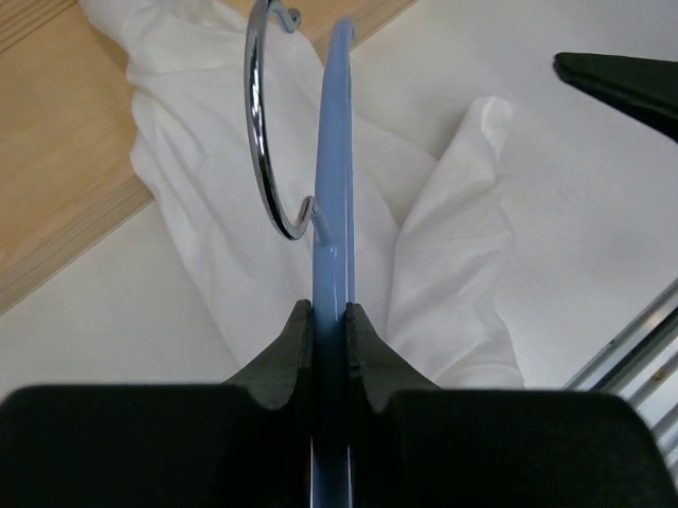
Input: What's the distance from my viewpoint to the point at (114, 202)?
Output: Its depth is about 35cm.
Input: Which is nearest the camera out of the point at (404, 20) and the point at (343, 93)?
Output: The point at (343, 93) is in front.
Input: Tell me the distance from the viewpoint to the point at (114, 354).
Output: 36cm.
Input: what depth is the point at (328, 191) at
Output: About 15cm from the camera.
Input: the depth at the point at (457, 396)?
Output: It's 3cm away.
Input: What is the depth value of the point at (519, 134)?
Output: Looks like 39cm.
